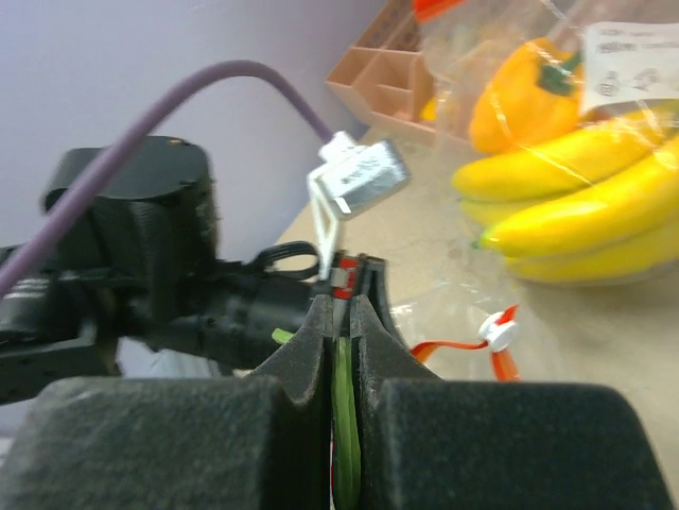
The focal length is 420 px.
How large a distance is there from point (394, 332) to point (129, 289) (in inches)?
5.51

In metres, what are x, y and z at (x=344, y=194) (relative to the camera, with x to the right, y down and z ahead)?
(-0.001, -0.032, 0.205)

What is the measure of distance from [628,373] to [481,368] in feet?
0.346

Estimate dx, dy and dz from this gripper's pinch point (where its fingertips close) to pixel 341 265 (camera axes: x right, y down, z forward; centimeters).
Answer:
(-0.2, -1.4, 5.7)

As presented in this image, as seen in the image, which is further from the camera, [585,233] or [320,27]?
[320,27]

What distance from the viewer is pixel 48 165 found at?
492 millimetres

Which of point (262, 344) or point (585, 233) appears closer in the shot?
point (262, 344)

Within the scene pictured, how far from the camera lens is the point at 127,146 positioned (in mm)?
153

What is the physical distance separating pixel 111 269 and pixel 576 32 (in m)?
0.295

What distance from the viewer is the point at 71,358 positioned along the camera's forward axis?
20.0cm

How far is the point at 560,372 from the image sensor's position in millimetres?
309

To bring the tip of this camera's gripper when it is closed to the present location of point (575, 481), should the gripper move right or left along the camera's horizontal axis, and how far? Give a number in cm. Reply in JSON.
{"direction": "right", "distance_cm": 1.8}

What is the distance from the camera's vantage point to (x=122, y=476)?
0.030 metres

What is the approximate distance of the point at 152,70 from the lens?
503 millimetres

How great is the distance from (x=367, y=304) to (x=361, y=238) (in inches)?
15.30

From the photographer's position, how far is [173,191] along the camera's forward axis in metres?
0.174

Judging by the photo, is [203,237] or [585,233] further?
[585,233]

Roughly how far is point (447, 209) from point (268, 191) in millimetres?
301

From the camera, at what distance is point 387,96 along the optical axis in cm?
54.6

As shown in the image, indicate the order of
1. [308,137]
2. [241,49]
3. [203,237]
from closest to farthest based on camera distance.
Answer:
[203,237]
[241,49]
[308,137]

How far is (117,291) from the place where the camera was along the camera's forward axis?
21.5 centimetres

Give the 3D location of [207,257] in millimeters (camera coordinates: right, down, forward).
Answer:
(-69, -1, 206)

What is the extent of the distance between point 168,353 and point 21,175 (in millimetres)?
327

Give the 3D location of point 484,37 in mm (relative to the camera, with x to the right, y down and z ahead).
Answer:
(92, -148, 274)

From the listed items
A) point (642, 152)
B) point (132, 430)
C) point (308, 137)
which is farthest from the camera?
point (308, 137)

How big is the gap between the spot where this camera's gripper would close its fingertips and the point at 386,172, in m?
0.083

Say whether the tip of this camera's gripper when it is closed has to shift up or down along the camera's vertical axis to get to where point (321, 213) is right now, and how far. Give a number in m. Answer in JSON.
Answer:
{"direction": "up", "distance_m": 0.039}
